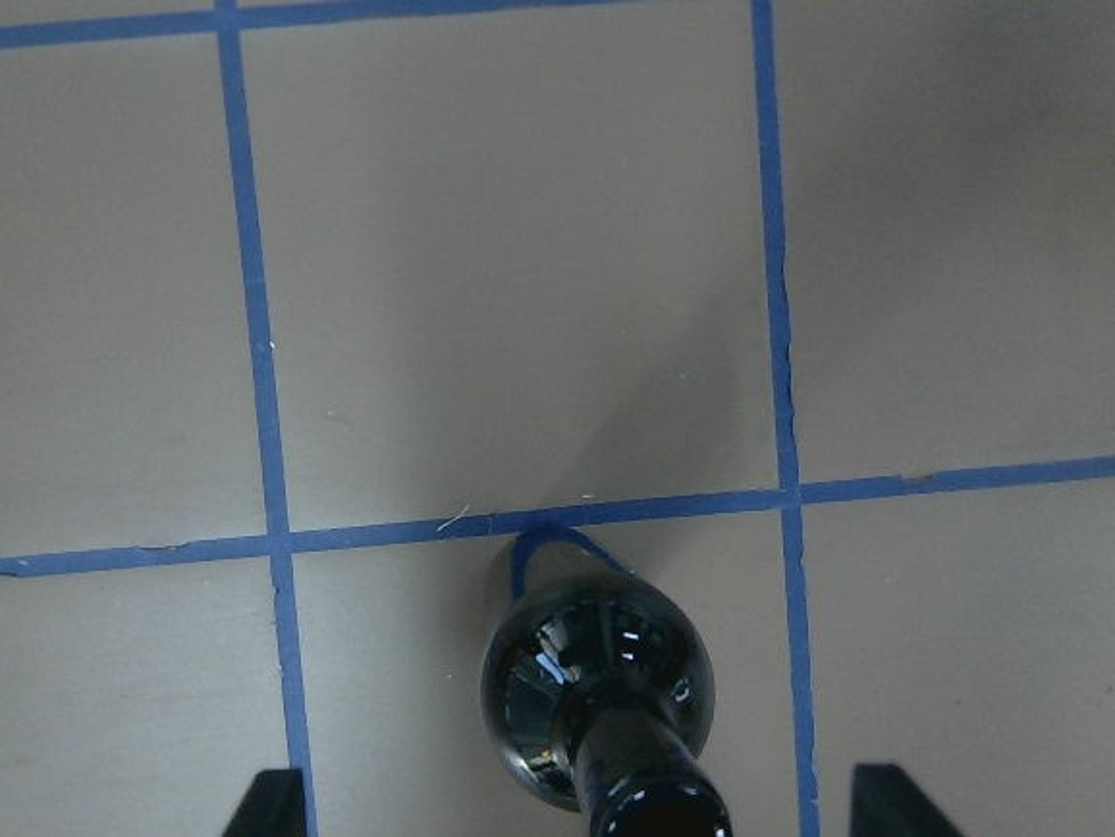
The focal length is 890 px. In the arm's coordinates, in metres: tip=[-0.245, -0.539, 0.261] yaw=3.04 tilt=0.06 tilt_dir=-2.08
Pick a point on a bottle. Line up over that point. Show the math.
Bottle: pixel (598, 670)
Spot straight below the gripper: (537, 646)
Gap right in the image ≈ 0.016 m
Gap up in the image ≈ -0.004 m
Image right, in the arm's axes = (cos(yaw), sin(yaw)) = (cos(3.04), sin(3.04)) = (-0.995, 0.101)
Image up, in the arm's axes = (-sin(yaw), cos(yaw)) = (-0.101, -0.995)
Move = gap right × image right + gap up × image up = 0.016 × (-0.995, 0.101) + (-0.004) × (-0.101, -0.995) = (-0.016, 0.006) m
Target = tip + move = (-0.245, -0.539) + (-0.016, 0.006) = (-0.261, -0.533) m
Distance to move = √((-0.016)² + 0.006²) = 0.017 m
Lined up before moving (within 0.02 m)? 0.017 < 0.02, so yes
